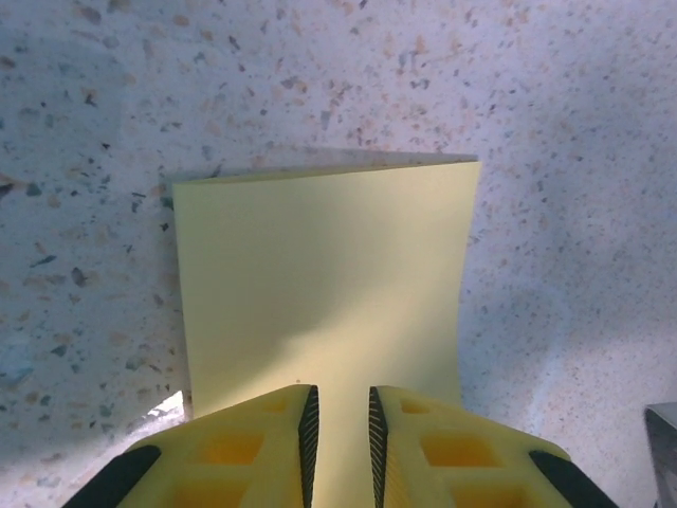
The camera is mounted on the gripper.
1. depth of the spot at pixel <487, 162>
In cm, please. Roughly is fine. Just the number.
14
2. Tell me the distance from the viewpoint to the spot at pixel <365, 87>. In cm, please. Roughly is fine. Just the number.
10
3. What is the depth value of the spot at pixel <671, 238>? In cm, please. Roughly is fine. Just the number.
26
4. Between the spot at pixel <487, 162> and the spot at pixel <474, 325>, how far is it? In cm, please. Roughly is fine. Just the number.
6
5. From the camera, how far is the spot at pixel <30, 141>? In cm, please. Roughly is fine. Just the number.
7
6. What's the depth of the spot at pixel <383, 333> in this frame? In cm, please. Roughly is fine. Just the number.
13
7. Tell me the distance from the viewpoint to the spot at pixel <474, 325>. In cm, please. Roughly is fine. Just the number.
16
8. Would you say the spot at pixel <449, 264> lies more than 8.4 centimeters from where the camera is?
yep
